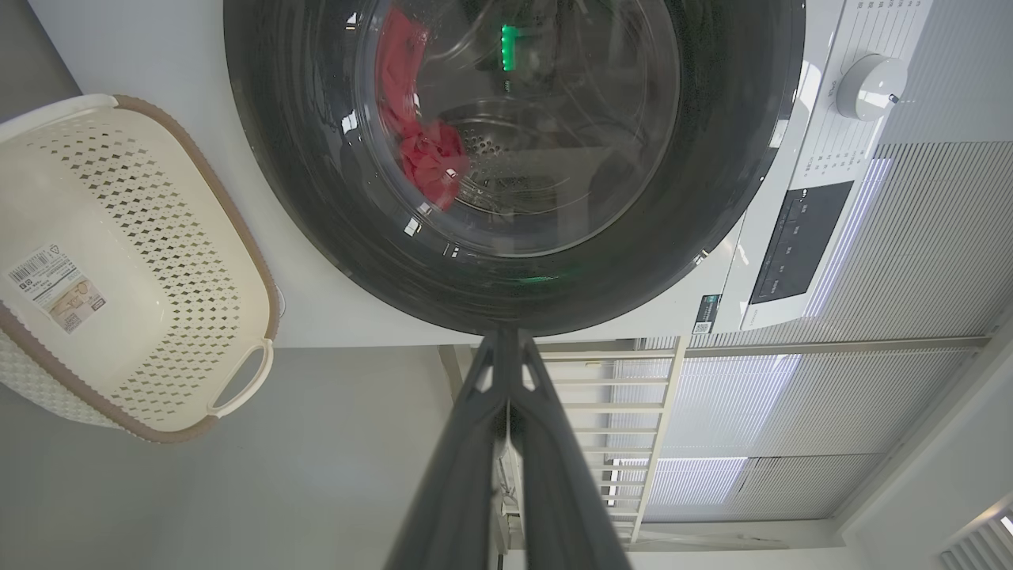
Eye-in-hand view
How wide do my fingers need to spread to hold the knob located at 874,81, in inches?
Approximately 2.1 in.
